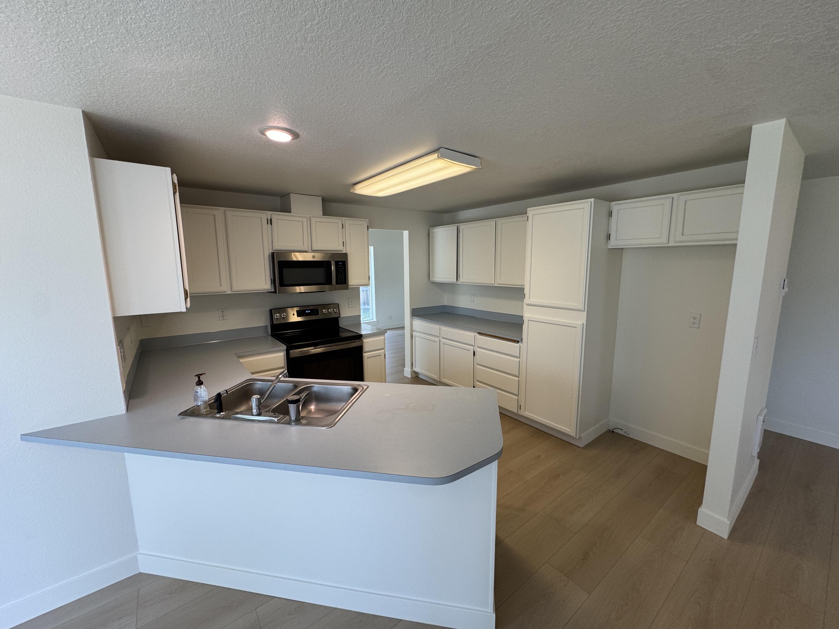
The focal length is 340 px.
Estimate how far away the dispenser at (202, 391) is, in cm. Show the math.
Opposite edges: (201, 373), (201, 413)
Actual size ≈ 20.6 cm
Size in the image = 413 - 373 = 40 px
Distance from the camera = focal length * actual size / size in the image = 340 * 20.6 / 40 = 175.1 cm
